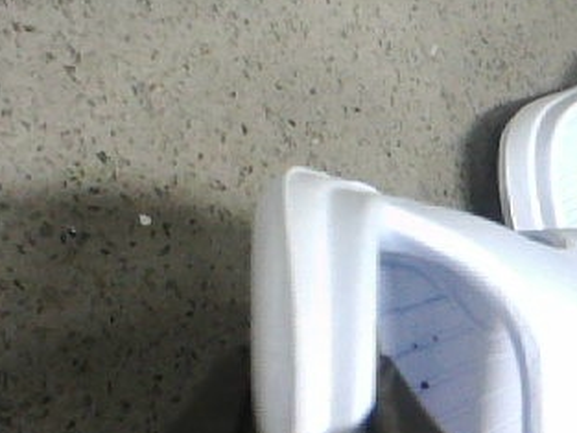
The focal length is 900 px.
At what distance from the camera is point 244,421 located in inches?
4.12

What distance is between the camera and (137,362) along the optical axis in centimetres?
21.0

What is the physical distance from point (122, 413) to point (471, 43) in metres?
0.206

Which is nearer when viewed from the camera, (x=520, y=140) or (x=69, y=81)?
(x=69, y=81)

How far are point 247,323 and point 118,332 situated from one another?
39 mm

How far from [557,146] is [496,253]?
185mm

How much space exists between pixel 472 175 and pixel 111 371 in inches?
6.45

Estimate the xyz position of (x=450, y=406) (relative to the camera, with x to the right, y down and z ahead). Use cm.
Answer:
(3.1, 3.6, 17.0)

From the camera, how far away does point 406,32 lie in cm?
31.5

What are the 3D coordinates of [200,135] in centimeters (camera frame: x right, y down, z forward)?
(-2.3, -2.2, 24.1)

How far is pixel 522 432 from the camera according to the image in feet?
0.491

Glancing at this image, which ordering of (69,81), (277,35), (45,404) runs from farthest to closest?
(277,35) > (69,81) > (45,404)

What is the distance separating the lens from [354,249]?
12.4 cm

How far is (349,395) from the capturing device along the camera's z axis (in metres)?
0.109

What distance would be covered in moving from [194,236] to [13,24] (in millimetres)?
66

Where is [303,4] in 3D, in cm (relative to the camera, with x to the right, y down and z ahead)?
(0.5, -6.6, 28.2)

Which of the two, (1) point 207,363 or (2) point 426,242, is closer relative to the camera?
(2) point 426,242

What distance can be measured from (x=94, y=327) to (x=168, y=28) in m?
0.085

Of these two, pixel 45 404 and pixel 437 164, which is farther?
pixel 437 164

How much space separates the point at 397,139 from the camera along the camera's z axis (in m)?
0.297

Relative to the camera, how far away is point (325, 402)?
108 mm

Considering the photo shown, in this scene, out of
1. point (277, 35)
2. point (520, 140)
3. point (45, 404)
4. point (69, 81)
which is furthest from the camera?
point (520, 140)

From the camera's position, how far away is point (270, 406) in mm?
108
